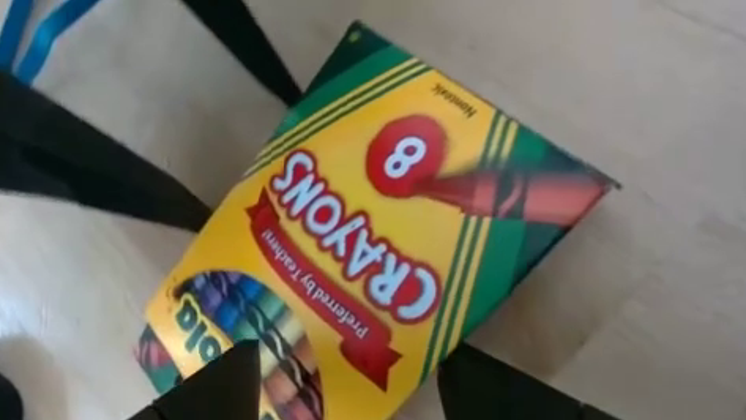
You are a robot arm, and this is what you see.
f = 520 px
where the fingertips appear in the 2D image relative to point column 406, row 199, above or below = below
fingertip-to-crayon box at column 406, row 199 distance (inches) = 1.5
